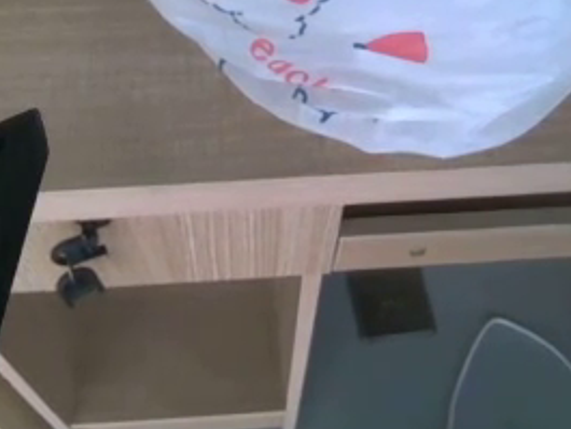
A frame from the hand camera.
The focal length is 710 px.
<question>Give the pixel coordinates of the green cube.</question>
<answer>not in view</answer>
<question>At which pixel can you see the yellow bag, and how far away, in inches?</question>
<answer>not in the image</answer>
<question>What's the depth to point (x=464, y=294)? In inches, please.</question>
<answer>44.3</answer>
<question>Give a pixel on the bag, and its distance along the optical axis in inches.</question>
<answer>(x=427, y=82), 12.2 inches</answer>
